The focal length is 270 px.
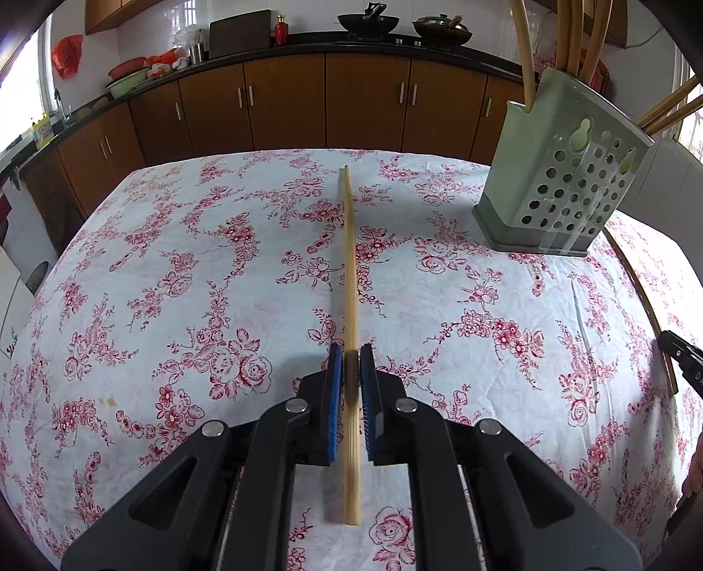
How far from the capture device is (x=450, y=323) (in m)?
0.143

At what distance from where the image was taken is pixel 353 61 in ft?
2.862

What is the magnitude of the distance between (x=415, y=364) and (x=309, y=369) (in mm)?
52

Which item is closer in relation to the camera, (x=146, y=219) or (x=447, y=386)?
(x=447, y=386)

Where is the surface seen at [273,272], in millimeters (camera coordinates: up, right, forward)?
(8, -47, 162)

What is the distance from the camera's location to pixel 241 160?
25.7 centimetres

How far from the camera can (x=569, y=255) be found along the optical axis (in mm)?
189

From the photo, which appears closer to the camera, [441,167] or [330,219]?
[330,219]

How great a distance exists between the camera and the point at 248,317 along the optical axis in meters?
0.141

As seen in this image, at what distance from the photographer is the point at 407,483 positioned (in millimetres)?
91

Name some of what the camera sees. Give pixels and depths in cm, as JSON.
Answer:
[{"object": "pale green perforated utensil holder", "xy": [567, 171], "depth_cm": 12.5}, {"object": "bamboo chopstick", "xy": [350, 264], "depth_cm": 16.4}]

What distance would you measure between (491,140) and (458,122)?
21.4 centimetres

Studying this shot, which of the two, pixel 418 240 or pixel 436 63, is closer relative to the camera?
pixel 418 240

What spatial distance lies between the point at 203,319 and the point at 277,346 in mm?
49

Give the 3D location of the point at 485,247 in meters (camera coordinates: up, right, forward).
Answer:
(0.028, 0.101, 0.185)

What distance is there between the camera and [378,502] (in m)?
0.085

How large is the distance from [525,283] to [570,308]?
4.4 centimetres

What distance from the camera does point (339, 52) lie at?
838 mm
